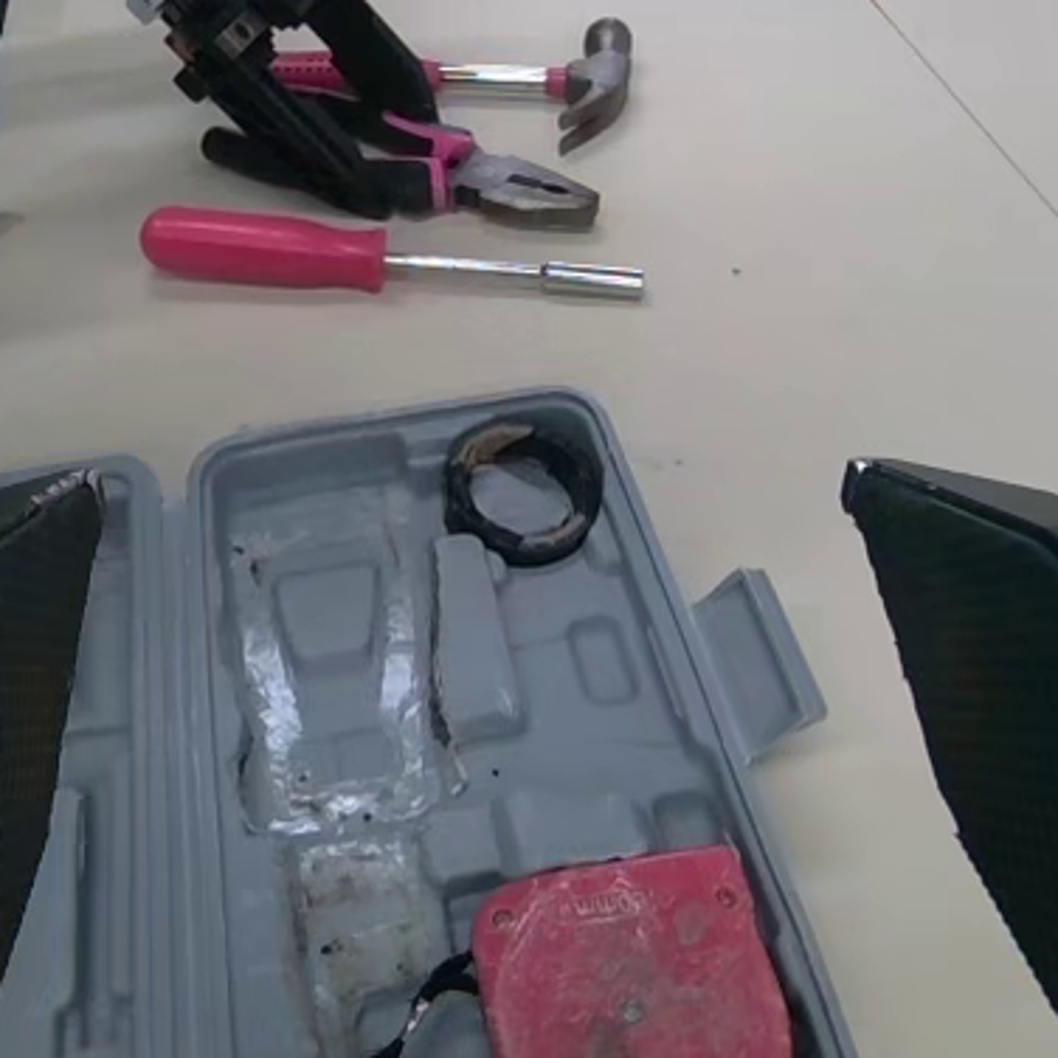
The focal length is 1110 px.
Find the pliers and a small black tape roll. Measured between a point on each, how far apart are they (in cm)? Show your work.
Pliers: pixel (429, 170), depth ≈ 41.3 cm
Small black tape roll: pixel (496, 443), depth ≈ 32.5 cm
Difference in the image plane ≈ 9.9 cm
Depth difference = 41.3 − 32.5 = 8.8 cm
Distance = √(difference in the image plane² + depth difference²) = √(9.9² + 8.8²) = 13.2 cm
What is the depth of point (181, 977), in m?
0.240
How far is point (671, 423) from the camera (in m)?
0.360
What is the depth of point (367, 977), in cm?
24.5
